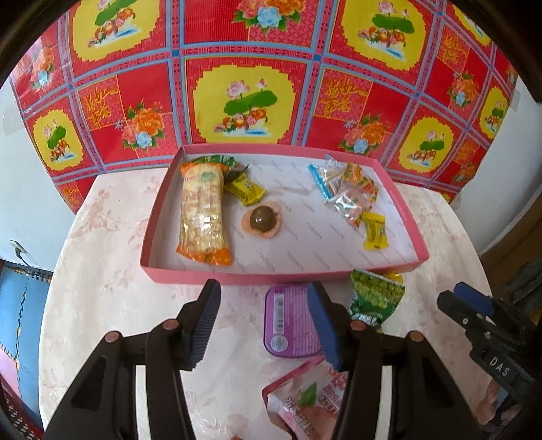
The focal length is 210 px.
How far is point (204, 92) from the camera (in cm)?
18.4
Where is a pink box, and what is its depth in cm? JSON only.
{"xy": [315, 245], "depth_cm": 20.3}
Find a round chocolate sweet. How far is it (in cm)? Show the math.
Pixel: (262, 217)
Edges: (251, 214), (275, 222)
Size in pixels = √((275 - 251)² + (222 - 214)²) = 25 px
True size ≈ 2.5 cm
Distance = focal length · true size / size in pixels = 210 · 2.5 / 25 = 21.0 cm
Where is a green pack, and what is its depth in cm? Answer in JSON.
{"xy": [377, 297], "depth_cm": 13.6}
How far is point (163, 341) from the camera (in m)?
0.06
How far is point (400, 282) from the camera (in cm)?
17.3
